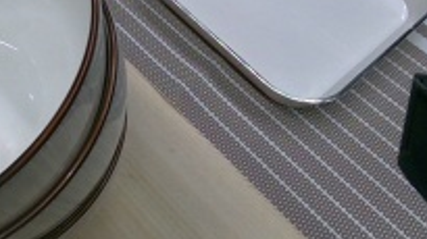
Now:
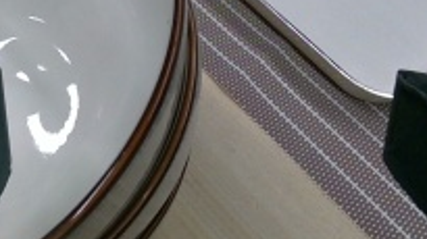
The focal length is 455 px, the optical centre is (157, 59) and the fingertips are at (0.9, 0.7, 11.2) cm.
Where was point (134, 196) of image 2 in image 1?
[62, 171]
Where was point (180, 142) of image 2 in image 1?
[101, 128]
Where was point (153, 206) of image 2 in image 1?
[84, 182]
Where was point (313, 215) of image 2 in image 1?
[241, 203]
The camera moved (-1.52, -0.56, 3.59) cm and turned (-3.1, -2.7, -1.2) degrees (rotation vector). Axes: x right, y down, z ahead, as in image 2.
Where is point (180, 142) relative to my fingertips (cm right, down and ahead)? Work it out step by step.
Same point in image 1: (101, 128)
Lens distortion: small
Without the rotation = (101, 128) rotated by (3.1, 2.7, 1.2) degrees = (122, 102)
Parallax in x = 122 - 180 = -58 px
Pixels from centre = 122 - 157 = -35 px
Depth = (focal length * move right - pixels from centre * move ahead) / parallax = (455 * (-1.52) - (-35) * 3.59) / (-58) = (-691.6 - (-125.65)) / (-58) = -565.95 / (-58) = 9.8 cm
Right of the camera = (x - centre x) * depth / focal length = (180 - 157) * 9.8 / 455 = 0.5 cm
Down from the camera = (y - centre y) * depth / focal length = (142 - 59) * 9.8 / 455 = 1.8 cm
From the fingertips = (right, down, depth) - fingertips = (0.5, 1.8, 9.8) - (0.9, 0.7, 11.2) = (-0.4, 1.1, -1.4) cm
Between the fingers? yes
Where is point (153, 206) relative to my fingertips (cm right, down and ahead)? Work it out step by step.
Same point in image 1: (84, 182)
Lens distortion: small
Without the rotation = (84, 182) rotated by (3.1, 2.7, 1.2) degrees = (104, 154)
Parallax in y = 154 - 206 = -52 px
Pixels from centre = 154 - 59 = 95 px
Depth = (focal length * move down - pixels from centre * move ahead) / parallax = (455 * (-0.56) - 95 * 3.59) / (-52) = (-254.8 - 341.05) / (-52) = -595.85 / (-52) = 11.5 cm
Right of the camera = (x - centre x) * depth / focal length = (153 - 157) * 11.5 / 455 = -0.1 cm
Down from the camera = (y - centre y) * depth / focal length = (206 - 59) * 11.5 / 455 = 3.7 cm
From the fingertips = (right, down, depth) - fingertips = (-0.1, 3.7, 11.5) - (0.9, 0.7, 11.2) = (-1.0, 3.0, 0.3) cm
Between the fingers? no
